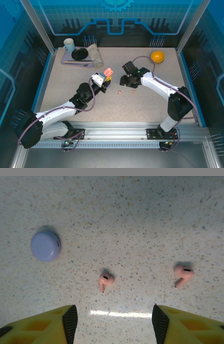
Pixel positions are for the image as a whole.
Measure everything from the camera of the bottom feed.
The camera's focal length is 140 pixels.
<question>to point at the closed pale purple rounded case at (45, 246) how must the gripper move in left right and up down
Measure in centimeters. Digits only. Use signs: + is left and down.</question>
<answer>(10.4, -0.1)</answer>
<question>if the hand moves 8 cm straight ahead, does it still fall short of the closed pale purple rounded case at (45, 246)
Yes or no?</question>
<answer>Yes.</answer>
